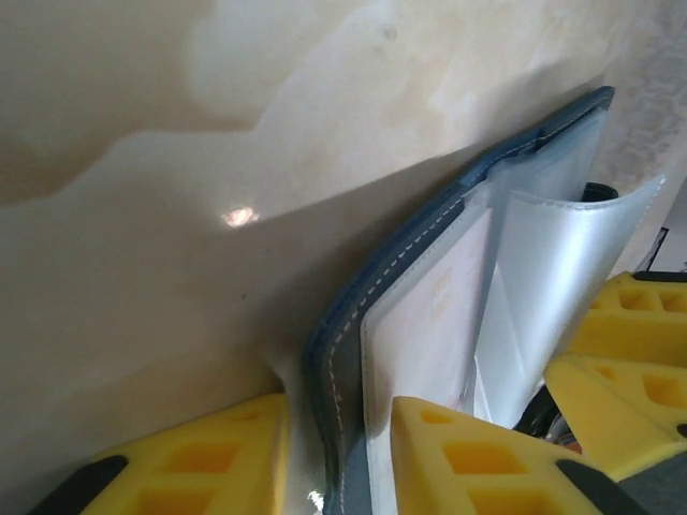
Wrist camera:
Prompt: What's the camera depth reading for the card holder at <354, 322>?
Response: 0.082 m

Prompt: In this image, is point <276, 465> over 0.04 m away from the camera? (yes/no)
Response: Yes

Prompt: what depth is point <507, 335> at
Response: 0.136 m

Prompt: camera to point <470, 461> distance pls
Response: 0.071 m

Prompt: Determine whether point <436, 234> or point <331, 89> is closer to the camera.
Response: Point <331, 89>

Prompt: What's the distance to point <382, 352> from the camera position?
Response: 0.092 m

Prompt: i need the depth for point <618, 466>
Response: 0.127 m

